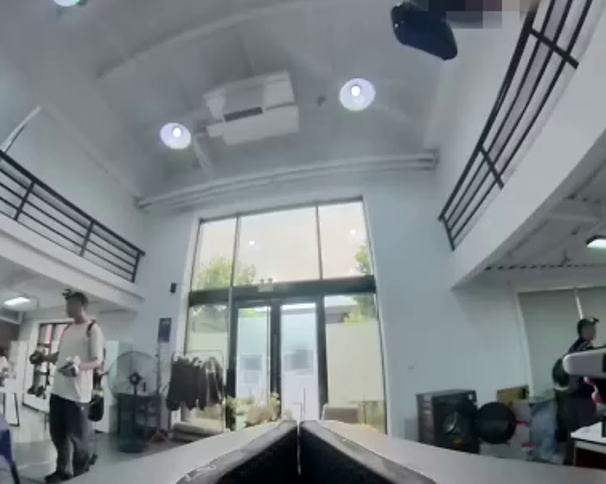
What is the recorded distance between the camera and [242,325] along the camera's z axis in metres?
3.814

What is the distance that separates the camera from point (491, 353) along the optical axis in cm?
284.2

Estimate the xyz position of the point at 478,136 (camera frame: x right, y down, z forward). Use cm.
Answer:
(235.5, -154.4, 290.7)

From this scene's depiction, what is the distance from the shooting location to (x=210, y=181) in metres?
4.560

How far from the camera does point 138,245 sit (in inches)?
175.83

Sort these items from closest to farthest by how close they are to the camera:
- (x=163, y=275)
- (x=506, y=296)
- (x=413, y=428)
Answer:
(x=413, y=428) → (x=506, y=296) → (x=163, y=275)

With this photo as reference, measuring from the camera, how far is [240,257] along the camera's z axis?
4476 mm

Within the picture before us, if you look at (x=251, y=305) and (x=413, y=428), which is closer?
(x=413, y=428)

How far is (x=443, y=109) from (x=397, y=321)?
3466mm

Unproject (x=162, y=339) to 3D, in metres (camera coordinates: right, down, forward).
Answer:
(-2.457, 1.596, 3.539)

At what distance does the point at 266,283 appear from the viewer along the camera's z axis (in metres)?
4.074

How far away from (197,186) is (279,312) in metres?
2.919

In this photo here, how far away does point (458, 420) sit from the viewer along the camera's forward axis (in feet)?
6.296

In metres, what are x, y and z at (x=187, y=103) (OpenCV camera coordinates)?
(-2.065, -2.685, 4.133)

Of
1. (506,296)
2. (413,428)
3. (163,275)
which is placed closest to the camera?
(413,428)

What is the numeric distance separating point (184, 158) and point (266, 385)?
4937 millimetres

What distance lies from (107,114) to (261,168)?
3.246 meters

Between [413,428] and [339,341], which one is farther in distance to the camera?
[339,341]

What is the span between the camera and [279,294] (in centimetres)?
396.1

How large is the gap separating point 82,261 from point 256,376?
10.824 feet

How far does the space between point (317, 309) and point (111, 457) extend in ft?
12.048

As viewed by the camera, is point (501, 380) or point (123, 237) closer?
point (501, 380)

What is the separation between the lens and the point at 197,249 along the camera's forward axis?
184.12 inches
